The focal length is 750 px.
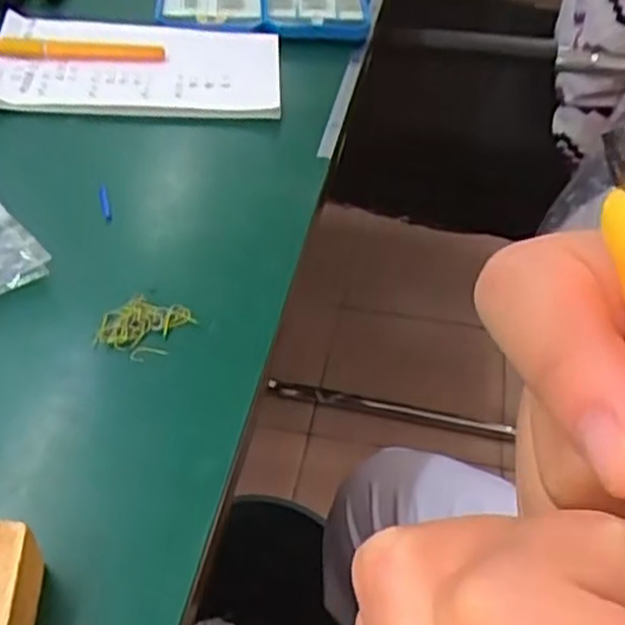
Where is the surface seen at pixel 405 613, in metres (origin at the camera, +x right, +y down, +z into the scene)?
(0.012, 0.038, 0.093)

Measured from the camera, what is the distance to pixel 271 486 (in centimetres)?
112.3

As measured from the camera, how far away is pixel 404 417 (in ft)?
3.74

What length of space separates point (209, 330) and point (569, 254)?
1.002ft

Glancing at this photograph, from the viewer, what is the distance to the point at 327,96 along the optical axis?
0.56 meters

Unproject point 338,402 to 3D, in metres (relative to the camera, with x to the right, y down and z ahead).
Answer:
(0.039, 0.139, 1.151)

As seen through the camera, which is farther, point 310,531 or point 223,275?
point 310,531

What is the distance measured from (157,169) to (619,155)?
499mm

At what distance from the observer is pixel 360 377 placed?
134.2 centimetres

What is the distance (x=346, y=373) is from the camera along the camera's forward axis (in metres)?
1.35

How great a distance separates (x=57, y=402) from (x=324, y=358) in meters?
0.99

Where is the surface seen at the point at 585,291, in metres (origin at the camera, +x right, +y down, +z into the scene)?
(0.044, -0.003, 0.121)

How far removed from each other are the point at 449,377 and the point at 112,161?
3.002 ft

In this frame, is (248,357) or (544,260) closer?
(544,260)

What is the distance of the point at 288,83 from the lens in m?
0.57

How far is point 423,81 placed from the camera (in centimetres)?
75.8

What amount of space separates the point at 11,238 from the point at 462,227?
1.914 ft

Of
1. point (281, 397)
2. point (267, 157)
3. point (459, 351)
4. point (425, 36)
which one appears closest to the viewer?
point (267, 157)

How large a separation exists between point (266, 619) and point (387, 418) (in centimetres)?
36.1

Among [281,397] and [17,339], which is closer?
[17,339]

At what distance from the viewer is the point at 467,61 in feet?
2.47

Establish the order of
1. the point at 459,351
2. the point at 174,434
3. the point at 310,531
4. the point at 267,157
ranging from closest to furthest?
1. the point at 174,434
2. the point at 267,157
3. the point at 310,531
4. the point at 459,351

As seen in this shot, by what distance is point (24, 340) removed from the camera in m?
0.40
